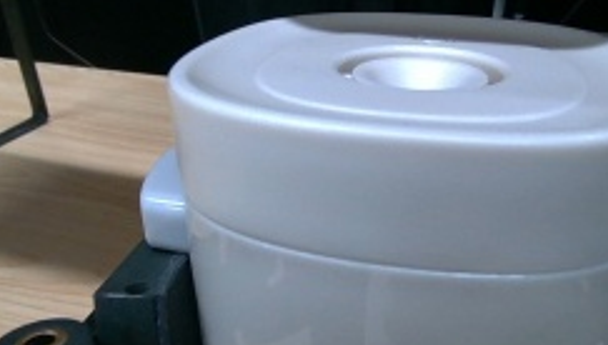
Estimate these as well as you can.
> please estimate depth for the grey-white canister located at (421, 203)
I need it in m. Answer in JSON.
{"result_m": 0.058}
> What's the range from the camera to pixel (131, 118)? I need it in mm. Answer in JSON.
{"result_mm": 455}
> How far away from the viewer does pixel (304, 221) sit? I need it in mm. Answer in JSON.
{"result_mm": 63}
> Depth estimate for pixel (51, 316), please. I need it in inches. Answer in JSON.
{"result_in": 9.7}
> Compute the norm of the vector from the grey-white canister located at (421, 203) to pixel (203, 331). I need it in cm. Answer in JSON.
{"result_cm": 4.5}
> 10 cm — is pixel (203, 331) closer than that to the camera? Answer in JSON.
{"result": true}
